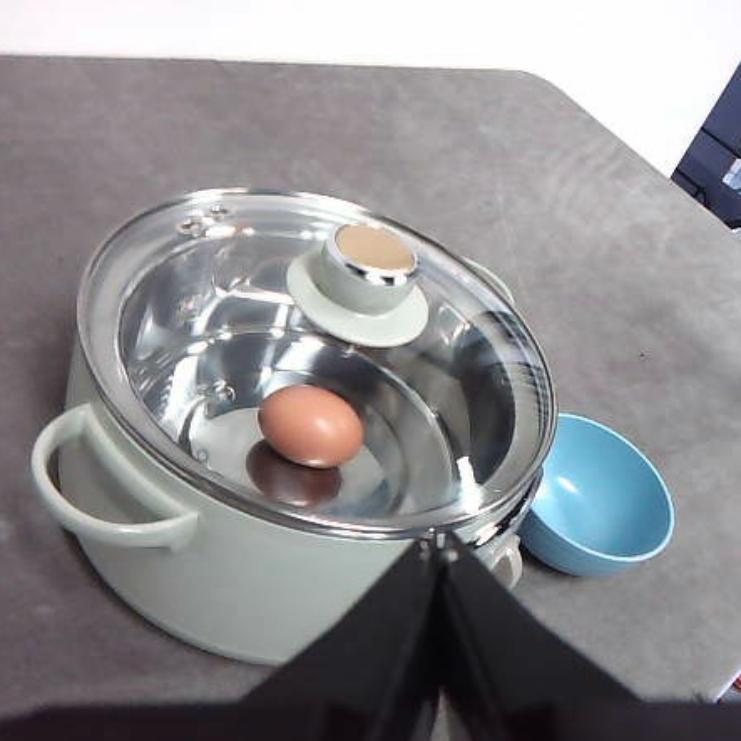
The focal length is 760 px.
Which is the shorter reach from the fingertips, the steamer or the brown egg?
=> the steamer
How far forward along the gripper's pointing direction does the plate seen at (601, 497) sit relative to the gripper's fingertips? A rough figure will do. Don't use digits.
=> thirty-seven centimetres
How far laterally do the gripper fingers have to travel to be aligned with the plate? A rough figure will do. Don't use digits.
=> right twelve centimetres
